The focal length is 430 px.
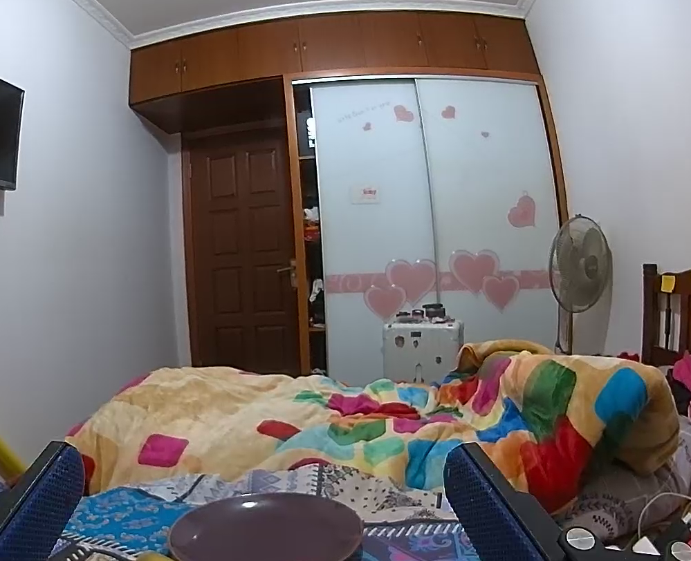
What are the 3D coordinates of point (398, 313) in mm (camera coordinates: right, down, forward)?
(279, 169, 2252)

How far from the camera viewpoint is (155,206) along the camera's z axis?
8.815 ft

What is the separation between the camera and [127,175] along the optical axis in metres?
2.298

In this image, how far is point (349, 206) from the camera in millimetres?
2300

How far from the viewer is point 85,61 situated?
5.882 ft

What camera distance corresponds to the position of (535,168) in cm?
222.9

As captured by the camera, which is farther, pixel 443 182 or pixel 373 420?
pixel 443 182

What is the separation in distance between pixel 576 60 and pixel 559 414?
6.377 feet

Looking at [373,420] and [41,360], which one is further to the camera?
[41,360]

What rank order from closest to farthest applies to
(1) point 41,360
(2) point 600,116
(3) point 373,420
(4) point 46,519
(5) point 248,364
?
(4) point 46,519
(3) point 373,420
(1) point 41,360
(2) point 600,116
(5) point 248,364

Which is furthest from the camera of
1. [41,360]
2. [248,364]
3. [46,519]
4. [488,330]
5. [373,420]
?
[248,364]

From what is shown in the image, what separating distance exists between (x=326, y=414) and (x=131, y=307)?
1759 mm

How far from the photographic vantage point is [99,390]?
1.840 m

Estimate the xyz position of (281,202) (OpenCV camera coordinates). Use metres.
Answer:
(-0.424, -0.542, 2.890)

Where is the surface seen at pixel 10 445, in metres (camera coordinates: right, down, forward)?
(-1.226, 0.596, 1.140)

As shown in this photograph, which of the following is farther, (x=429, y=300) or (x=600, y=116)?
(x=429, y=300)

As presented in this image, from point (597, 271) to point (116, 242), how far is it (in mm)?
2460

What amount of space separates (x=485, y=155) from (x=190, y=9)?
6.303 ft

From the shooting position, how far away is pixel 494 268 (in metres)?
2.227

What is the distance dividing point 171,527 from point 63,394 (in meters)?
1.613

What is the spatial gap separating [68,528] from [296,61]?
2.478 meters

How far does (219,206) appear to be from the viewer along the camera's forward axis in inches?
114.77

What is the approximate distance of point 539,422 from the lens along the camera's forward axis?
2.454 ft
